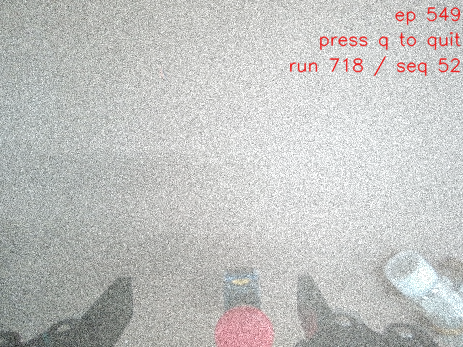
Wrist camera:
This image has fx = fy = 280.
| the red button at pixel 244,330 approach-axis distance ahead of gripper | 18 millimetres |
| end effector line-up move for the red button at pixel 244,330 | 18 millimetres to the right, then 42 millimetres down |
